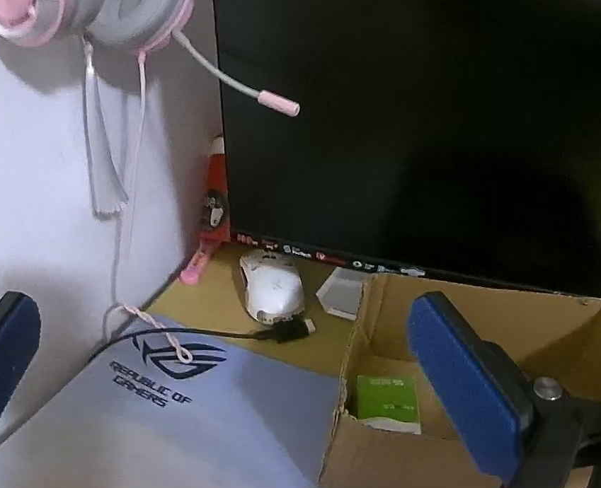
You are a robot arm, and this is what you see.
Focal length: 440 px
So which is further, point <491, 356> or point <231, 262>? Point <231, 262>, by depth.
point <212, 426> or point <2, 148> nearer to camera Point <2, 148> is closer.
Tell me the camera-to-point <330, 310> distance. 46.2 cm.
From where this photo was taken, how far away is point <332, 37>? I'd estimate 27.4 cm.
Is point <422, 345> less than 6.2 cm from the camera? no
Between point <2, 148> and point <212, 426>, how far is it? It's about 28.0 cm.
